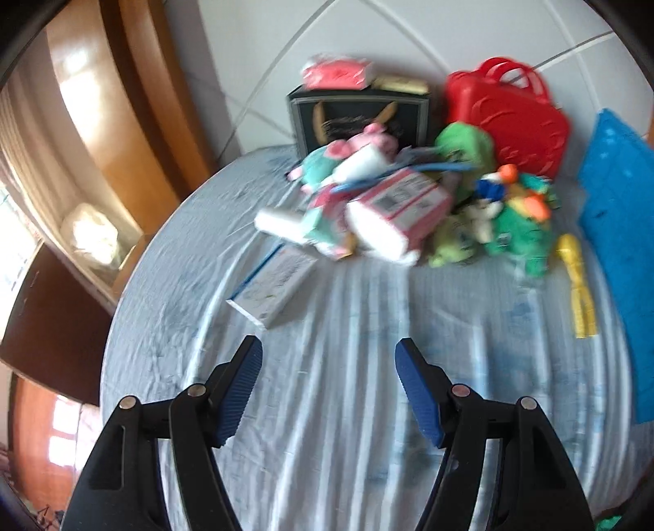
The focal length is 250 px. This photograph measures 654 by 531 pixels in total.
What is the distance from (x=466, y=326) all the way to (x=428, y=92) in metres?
0.419

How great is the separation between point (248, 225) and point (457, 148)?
0.419 meters

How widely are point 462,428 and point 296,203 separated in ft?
1.499

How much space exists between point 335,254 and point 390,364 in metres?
0.175

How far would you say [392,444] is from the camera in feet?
0.732

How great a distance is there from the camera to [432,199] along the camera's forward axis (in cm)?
30.0

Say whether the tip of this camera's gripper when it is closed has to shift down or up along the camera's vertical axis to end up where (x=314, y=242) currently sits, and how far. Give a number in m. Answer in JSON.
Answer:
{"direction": "up", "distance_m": 0.085}

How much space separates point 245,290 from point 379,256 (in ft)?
0.669

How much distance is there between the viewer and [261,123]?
1.910ft

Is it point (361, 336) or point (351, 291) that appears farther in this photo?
point (351, 291)

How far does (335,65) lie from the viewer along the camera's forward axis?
0.339 metres

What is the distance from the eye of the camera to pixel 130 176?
560 mm

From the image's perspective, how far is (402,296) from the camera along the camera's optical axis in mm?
328

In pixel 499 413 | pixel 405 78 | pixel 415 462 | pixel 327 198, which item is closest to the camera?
pixel 499 413

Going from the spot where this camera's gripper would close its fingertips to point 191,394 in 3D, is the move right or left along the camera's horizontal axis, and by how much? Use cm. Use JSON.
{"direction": "left", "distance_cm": 4.6}

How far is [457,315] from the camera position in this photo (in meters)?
0.301

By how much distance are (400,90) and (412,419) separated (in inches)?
20.60

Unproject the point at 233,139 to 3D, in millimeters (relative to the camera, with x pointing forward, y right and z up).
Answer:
(625, -274, 402)

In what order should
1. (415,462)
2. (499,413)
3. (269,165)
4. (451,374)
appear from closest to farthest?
(499,413), (415,462), (451,374), (269,165)

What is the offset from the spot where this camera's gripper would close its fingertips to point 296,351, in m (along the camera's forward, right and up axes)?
(0.170, -0.037, -0.058)

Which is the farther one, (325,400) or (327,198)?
(327,198)

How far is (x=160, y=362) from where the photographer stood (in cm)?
30.2

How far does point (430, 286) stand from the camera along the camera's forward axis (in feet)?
1.086

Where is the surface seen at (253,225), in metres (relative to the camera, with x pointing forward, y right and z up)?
(0.441, -0.134, 0.093)

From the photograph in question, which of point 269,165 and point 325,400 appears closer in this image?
point 325,400

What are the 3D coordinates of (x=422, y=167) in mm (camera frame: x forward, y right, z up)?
(373, 161, 183)

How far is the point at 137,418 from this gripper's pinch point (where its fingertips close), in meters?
0.098
